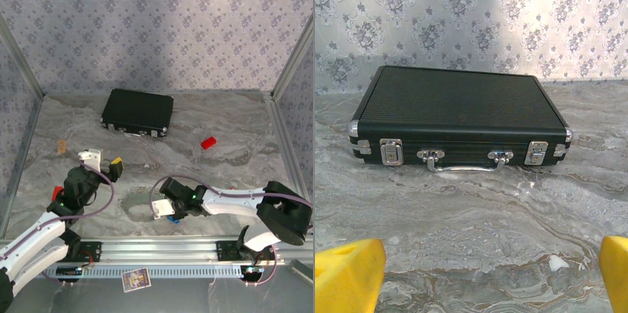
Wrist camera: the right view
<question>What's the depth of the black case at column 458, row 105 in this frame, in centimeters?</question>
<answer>37.9 centimeters, roughly.</answer>
